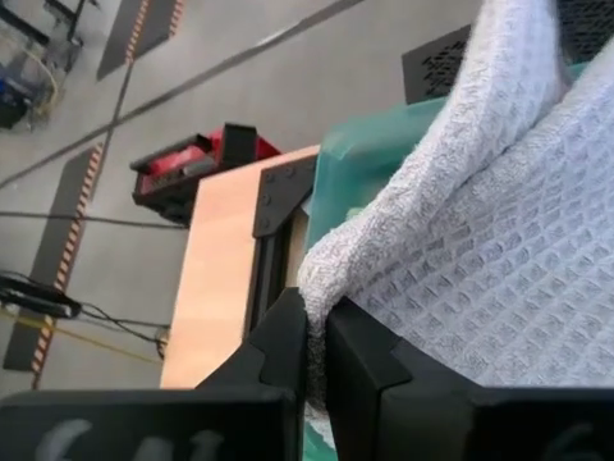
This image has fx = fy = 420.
Question: How much distance separates the camera from the surface at x=58, y=33? Answer in meters. Number only.
Answer: 3.7

Question: Camera distance of the surface at x=325, y=273? Answer in meters. Number only.
Answer: 0.1

Question: Which sits closer to the camera, the surface at x=123, y=305 or the surface at x=340, y=279, in this frame?
Answer: surface at x=340, y=279

Question: Tell me if the surface at x=54, y=219 is beyond 2 m from the camera. (yes/no)
Answer: yes

Question: What's the range from the camera to the surface at x=165, y=306? Answer in meters. Number only.
Answer: 1.8

Question: Based on this photo, what's the distance between the surface at x=123, y=305 and the surface at x=58, y=33? Answer in meters. Number only.
Answer: 3.2

Question: Distance of the surface at x=64, y=384 from the lens? Answer in meters. Number only.
Answer: 2.0

